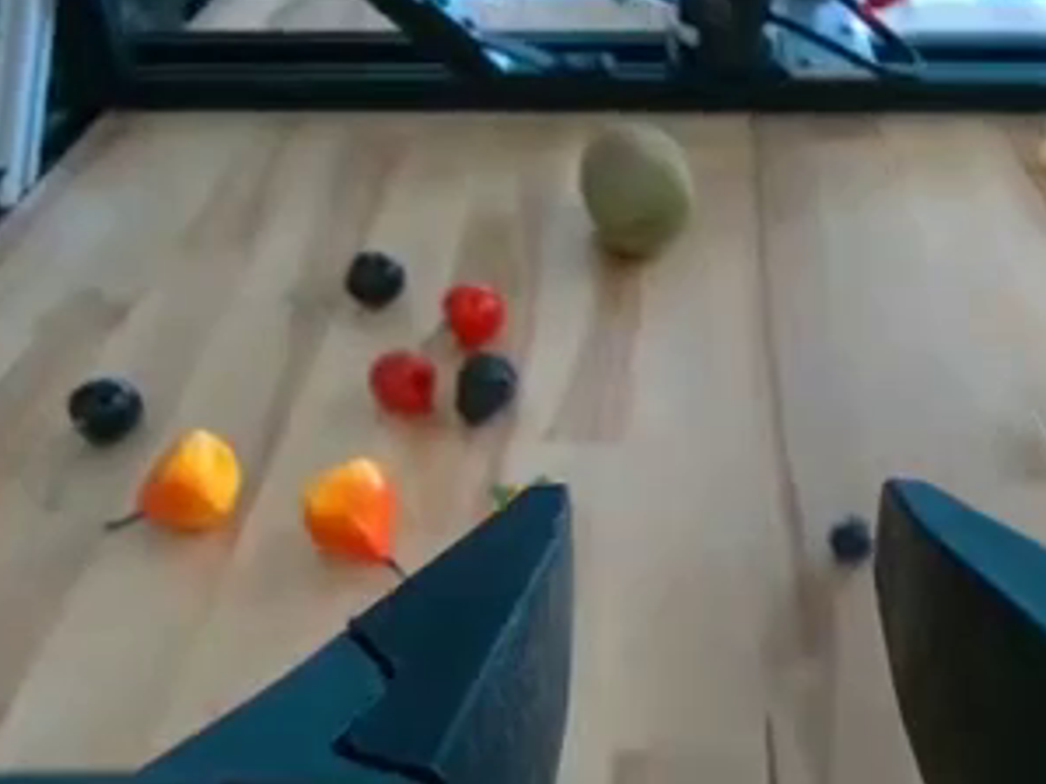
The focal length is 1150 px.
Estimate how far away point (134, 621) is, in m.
0.357
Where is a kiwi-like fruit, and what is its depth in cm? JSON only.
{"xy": [638, 183], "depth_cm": 50.7}
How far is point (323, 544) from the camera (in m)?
0.371
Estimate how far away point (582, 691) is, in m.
0.335
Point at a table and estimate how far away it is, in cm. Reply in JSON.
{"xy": [1033, 341], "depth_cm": 46.9}
